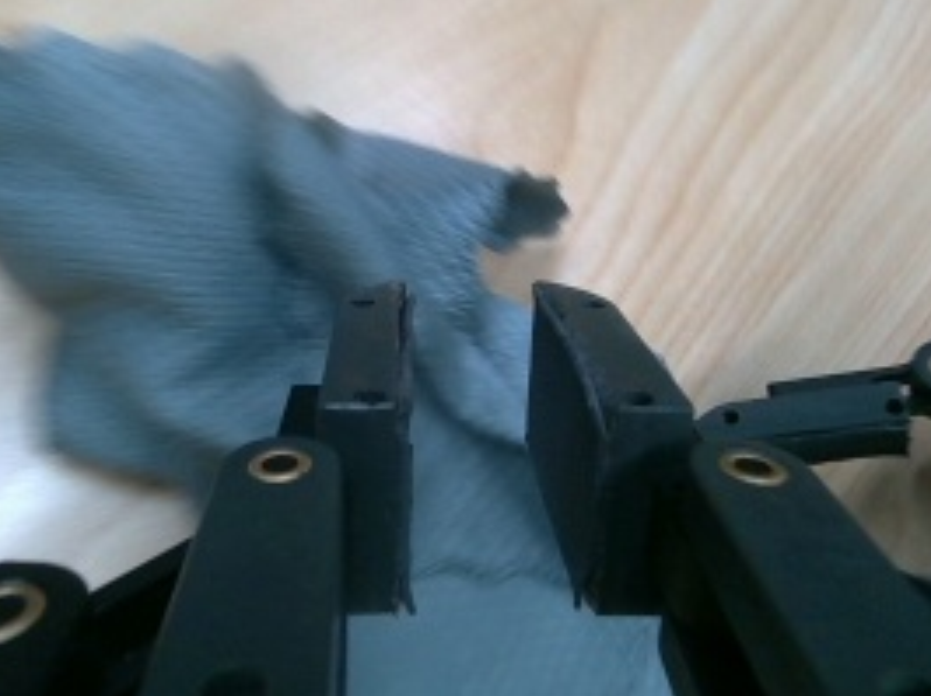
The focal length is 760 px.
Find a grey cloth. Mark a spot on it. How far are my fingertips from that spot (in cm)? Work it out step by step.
Where the fingertips would meet: at (460, 355), depth ≈ 11.4 cm
Grey cloth: at (180, 288), depth ≈ 13.5 cm
Ahead = object depth - fingertip depth = 13.5 - 11.4 = 2.1 cm
Right of the fingertips ≈ -4.8 cm
Down from the fingertips ≈ -1.0 cm
Total distance = √(ahead² + right² + down²) = √(2.1² + (-4.8)² + (-1.0)²) = 5.3 cm
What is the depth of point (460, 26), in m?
0.212
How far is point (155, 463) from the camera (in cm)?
13.9
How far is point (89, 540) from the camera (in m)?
0.139
